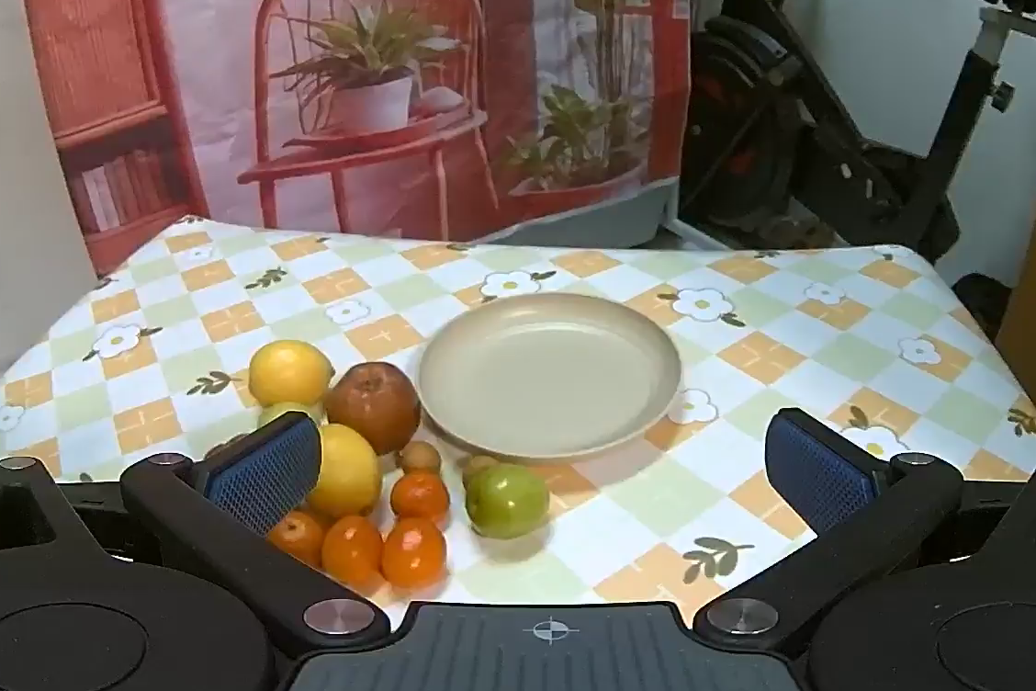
**Question:** From the camera's view, does putting your hand on the right side of the yellow lemon and pushing move the yellow lemon toward the green apple near (508, 498)?
**Answer:** no

**Question:** Which side of the green apple near (508, 498), right or left in the camera view, faces away from the yellow lemon?
**Answer:** right

**Question:** Pulling a blind down over this picture from the top, which disappears first: the yellow lemon or the green apple near (508, 498)?
**Answer:** the yellow lemon

**Question:** Does a band rising from the image's bottom edge touch the green apple near (508, 498) before it touches the yellow lemon?
**Answer:** yes

